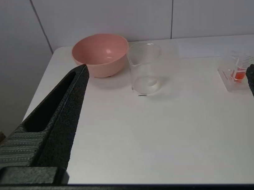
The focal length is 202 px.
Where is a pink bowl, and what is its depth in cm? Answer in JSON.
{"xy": [100, 53], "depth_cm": 58.3}
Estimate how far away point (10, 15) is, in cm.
58.1
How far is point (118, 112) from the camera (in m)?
0.457
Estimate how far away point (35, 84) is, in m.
0.794
